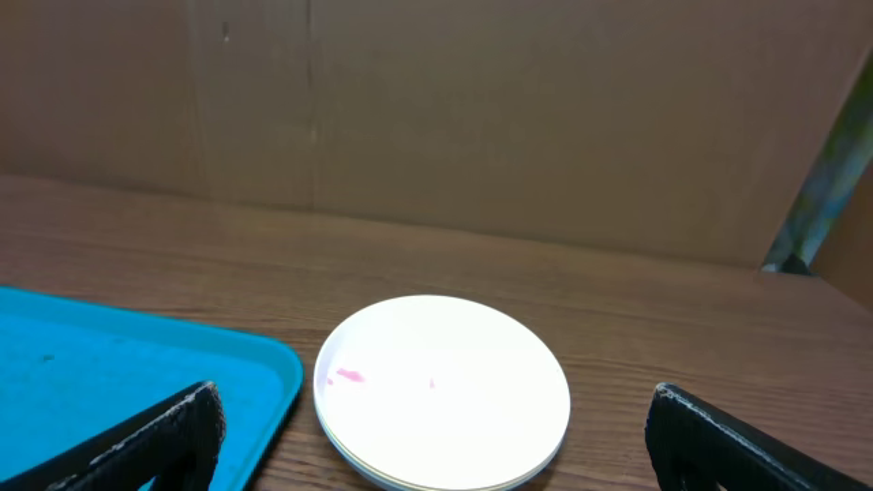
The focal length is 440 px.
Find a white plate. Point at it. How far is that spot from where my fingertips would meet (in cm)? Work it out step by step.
Where the fingertips would meet: at (431, 406), depth ≈ 9.5 cm
White plate: at (441, 382), depth ≈ 33.7 cm
Forward = object depth - fingertip depth = 33.7 - 9.5 = 24.2 cm
Right of the fingertips ≈ 0.7 cm
Down from the fingertips ≈ 7.1 cm
Distance = √(forward² + right² + down²) = √(24.2² + 0.7² + 7.1²) = 25.2 cm
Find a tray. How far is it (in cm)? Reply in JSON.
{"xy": [96, 360], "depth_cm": 33.2}
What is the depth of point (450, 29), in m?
0.511
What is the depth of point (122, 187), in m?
0.643
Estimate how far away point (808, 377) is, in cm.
41.3
